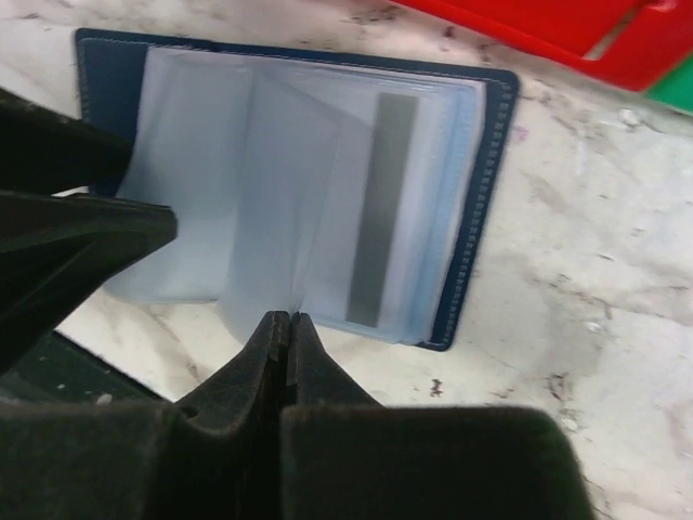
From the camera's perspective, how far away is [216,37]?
163 millimetres

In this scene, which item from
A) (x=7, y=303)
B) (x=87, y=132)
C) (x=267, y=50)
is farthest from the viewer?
(x=267, y=50)

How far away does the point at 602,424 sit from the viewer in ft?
0.63

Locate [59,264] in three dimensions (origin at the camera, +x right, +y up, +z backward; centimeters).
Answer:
(-7.9, -0.1, -12.2)

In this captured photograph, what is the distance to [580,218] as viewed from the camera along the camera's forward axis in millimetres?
164

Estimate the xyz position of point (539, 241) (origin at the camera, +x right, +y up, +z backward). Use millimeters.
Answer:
(67, 7, -169)

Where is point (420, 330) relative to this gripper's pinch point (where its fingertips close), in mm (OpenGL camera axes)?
(46, -8, -37)

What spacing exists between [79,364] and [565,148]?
25.0 cm

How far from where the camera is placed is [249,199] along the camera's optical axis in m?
0.17

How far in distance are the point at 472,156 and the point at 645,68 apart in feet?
0.18

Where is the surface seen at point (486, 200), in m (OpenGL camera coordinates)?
(0.048, 0.020, -0.166)

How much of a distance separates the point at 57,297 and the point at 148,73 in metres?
0.08

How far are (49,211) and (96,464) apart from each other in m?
0.10

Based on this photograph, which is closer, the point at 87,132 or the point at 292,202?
the point at 87,132

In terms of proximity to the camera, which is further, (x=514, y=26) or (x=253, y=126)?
(x=253, y=126)

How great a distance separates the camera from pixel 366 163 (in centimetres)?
16.3

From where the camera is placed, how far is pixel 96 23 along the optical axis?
169 mm

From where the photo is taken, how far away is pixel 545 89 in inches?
5.94

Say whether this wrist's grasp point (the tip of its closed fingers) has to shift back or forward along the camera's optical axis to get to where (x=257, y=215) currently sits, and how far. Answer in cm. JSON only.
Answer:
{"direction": "forward", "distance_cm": 2.8}

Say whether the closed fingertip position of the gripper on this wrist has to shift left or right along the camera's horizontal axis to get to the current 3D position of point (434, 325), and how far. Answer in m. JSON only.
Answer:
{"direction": "right", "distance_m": 0.051}

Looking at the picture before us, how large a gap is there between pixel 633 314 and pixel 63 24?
23.7cm

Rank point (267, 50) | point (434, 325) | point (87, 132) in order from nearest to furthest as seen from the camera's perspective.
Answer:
point (87, 132), point (267, 50), point (434, 325)

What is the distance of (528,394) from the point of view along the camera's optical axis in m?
0.19

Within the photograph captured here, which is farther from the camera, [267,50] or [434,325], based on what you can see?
[434,325]

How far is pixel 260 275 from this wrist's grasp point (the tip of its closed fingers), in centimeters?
4.3

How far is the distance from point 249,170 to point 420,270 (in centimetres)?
7.3

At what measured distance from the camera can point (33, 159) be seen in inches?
5.28
